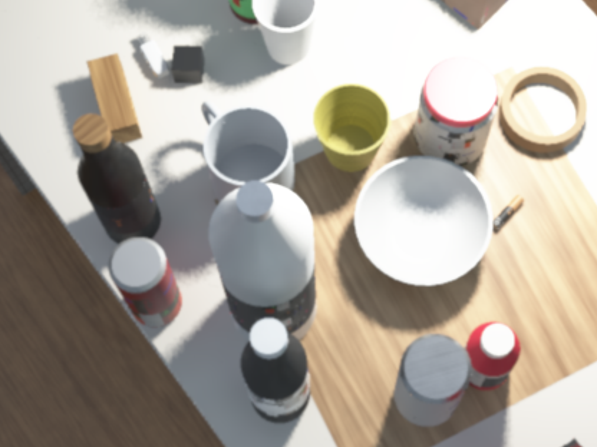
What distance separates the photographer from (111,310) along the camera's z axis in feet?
6.16

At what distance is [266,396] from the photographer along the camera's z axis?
1.07 metres

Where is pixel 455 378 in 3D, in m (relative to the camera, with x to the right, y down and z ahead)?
(0.143, 0.142, 1.077)

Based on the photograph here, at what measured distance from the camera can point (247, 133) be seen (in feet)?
4.15

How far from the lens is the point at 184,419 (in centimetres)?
181.5

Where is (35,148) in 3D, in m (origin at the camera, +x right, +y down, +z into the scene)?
(-0.281, -0.081, 1.301)

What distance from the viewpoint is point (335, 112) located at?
4.155 ft

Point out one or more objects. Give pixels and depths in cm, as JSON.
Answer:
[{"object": "cup", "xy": [352, 125], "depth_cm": 129.6}, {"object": "mug", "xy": [246, 148], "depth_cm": 129.0}]

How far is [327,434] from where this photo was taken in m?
1.19

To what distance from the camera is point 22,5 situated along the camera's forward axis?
136.2 cm

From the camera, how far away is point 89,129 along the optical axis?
1.05 metres
